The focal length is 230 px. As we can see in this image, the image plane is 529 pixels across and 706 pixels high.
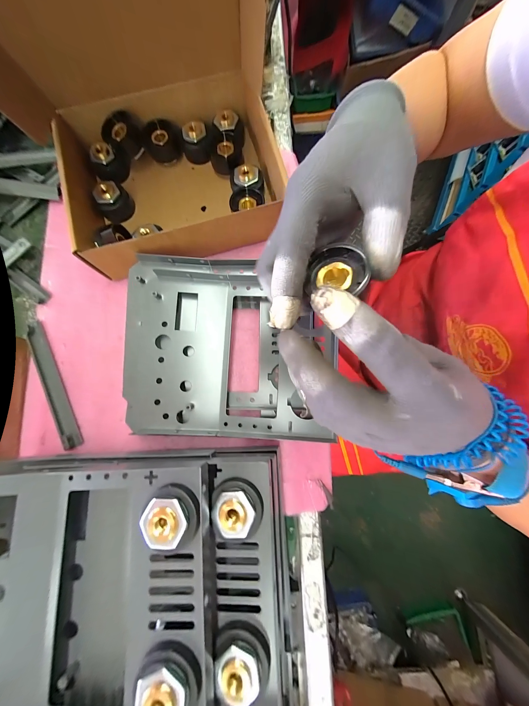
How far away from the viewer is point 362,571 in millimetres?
936

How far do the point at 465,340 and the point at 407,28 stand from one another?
132.4cm

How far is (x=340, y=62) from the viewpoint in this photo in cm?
91.9

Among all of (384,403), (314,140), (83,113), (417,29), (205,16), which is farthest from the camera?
(314,140)

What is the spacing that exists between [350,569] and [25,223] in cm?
136.8

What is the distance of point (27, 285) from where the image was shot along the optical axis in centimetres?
27.0

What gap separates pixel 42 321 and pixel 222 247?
0.719 ft

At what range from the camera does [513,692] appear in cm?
69.2

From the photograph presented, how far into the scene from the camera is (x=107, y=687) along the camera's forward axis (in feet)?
0.512

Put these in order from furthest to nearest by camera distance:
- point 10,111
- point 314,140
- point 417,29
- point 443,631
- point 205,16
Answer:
point 314,140, point 417,29, point 443,631, point 205,16, point 10,111

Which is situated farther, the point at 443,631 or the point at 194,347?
the point at 443,631

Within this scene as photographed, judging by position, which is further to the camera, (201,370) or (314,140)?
(314,140)

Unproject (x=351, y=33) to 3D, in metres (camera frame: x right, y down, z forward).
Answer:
(0.302, -1.112, 0.819)

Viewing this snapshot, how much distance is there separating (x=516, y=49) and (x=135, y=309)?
366 mm

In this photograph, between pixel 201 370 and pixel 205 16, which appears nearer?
pixel 201 370

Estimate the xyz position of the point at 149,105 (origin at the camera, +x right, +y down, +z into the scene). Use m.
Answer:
(-0.130, -0.280, 0.265)

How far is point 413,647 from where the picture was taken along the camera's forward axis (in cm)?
74.3

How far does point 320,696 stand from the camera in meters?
0.208

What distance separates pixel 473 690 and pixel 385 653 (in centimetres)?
23.3

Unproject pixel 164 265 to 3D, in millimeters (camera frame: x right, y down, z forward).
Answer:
(-106, -92, 248)

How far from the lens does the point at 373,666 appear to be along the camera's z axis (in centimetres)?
74.3

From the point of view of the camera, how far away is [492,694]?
0.702 meters

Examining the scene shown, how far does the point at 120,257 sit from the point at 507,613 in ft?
4.826
